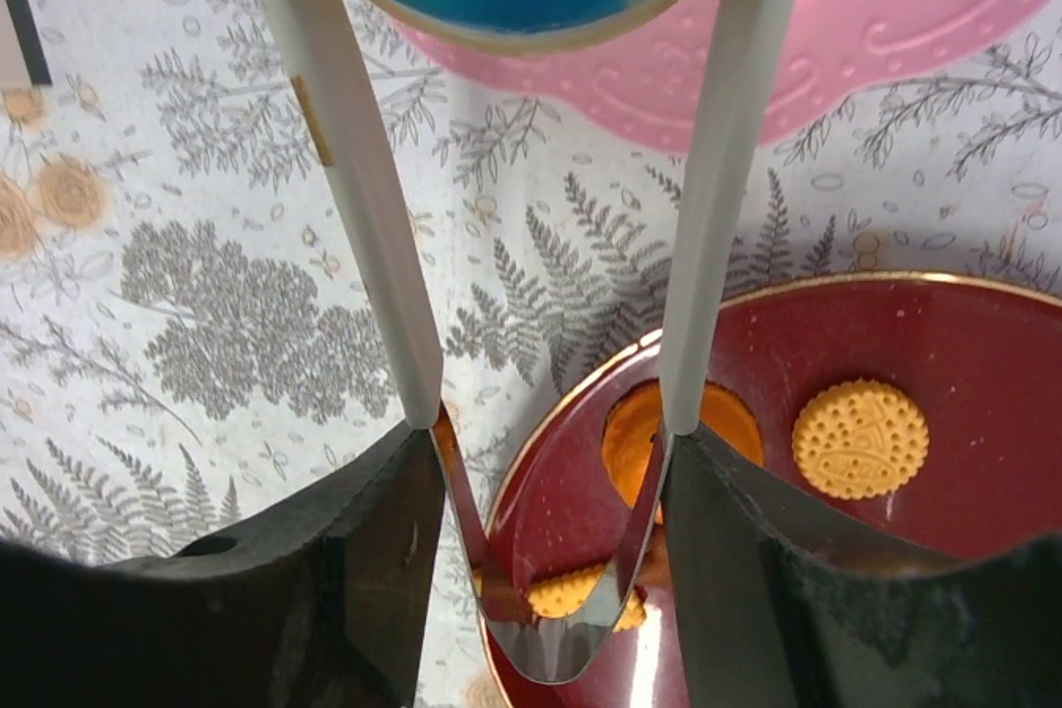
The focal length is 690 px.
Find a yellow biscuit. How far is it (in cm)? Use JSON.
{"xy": [857, 435], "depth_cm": 25.4}
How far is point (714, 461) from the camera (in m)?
0.107
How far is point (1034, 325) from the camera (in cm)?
23.8
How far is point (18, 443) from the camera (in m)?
0.333
